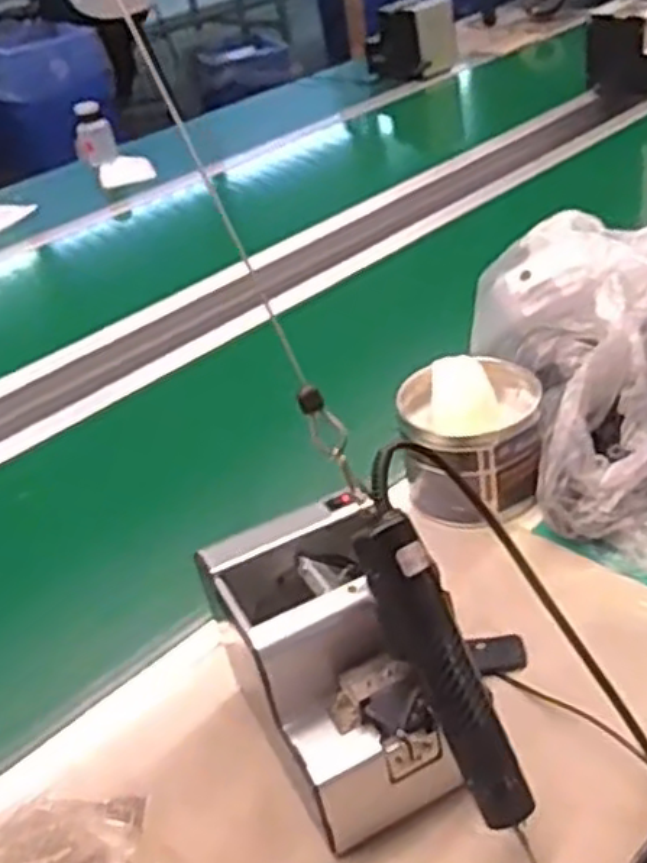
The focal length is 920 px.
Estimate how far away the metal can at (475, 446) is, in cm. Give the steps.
Edge pixels: (468, 354), (468, 525)
Real size: about 15.6 cm
Size in pixels = 525 - 354 = 171 px
Distance from the camera = focal length * real size / size in pixels = 920 * 15.6 / 171 = 83.9 cm
